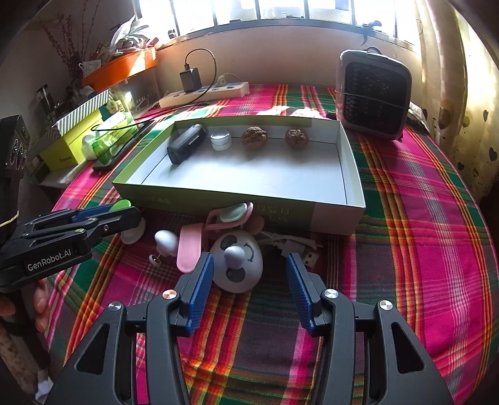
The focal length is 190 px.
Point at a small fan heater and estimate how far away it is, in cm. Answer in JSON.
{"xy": [373, 93], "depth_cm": 18.5}
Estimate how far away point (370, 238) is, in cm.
13.6
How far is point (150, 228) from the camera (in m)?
0.17
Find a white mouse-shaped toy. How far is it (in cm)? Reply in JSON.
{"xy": [238, 263], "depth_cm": 11.8}
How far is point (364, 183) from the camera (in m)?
0.18
